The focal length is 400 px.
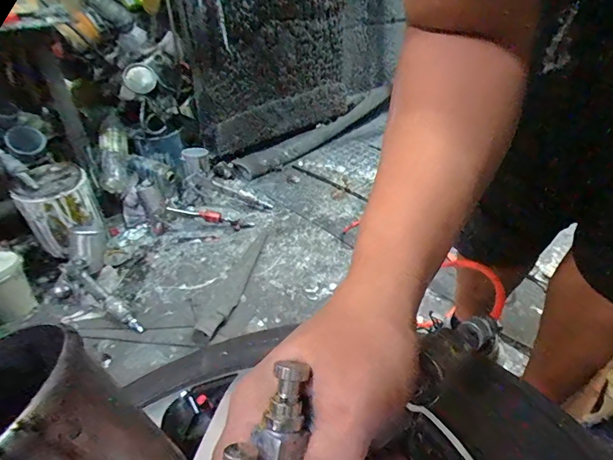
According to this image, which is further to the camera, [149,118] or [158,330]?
[149,118]

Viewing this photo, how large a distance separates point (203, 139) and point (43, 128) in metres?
0.44

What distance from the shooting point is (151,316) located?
0.94m

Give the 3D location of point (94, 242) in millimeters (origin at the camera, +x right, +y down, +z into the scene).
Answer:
(-511, 29, 1017)

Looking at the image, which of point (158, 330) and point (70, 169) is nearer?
point (158, 330)

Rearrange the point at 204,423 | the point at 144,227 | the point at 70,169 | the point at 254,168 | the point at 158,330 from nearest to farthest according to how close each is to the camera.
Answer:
the point at 204,423 → the point at 158,330 → the point at 70,169 → the point at 144,227 → the point at 254,168

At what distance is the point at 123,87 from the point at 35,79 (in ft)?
0.69

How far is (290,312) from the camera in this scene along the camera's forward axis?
0.96 m

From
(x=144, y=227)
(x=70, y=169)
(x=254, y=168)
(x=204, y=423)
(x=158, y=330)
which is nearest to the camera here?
(x=204, y=423)

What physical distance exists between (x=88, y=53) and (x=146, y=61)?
204 mm

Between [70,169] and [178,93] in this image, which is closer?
[70,169]

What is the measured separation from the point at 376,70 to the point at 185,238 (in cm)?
124.4

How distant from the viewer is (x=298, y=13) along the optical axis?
1.43 m

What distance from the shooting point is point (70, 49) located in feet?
4.02

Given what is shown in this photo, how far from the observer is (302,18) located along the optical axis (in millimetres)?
1454

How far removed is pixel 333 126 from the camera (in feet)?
5.74

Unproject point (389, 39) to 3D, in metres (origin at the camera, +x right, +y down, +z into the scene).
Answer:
(0.396, -0.903, 1.883)

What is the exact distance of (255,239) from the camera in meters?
1.16

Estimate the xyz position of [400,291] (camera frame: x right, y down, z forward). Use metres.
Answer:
(0.050, 0.032, 0.209)

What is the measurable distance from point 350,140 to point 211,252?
2.678ft

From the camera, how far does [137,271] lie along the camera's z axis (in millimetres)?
1077

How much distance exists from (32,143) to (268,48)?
774mm

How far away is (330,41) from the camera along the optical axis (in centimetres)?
160.7
